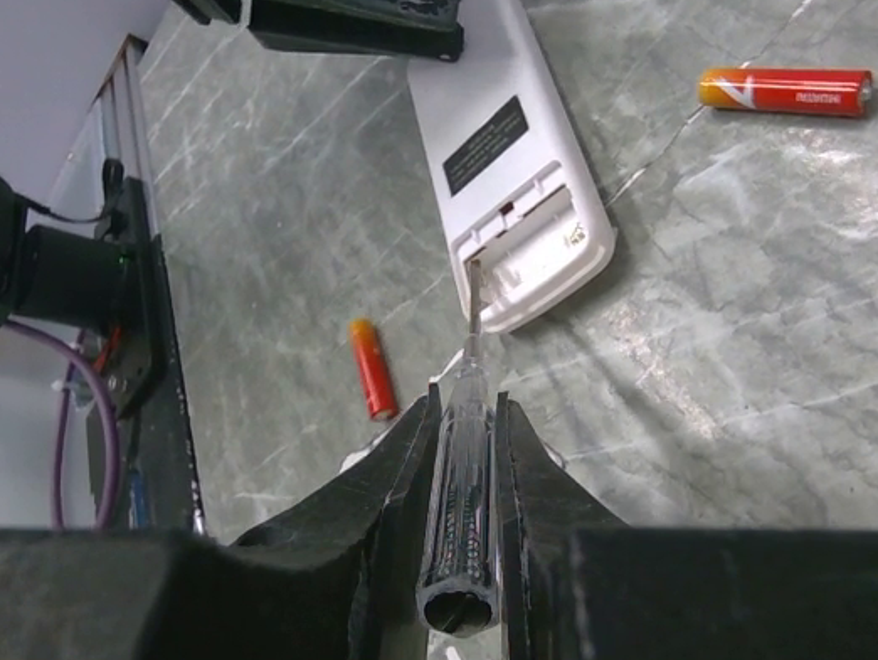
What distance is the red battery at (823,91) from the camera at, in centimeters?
15.8 centimeters.
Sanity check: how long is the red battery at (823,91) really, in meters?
0.043 meters.
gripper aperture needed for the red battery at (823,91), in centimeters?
1.0 centimeters.
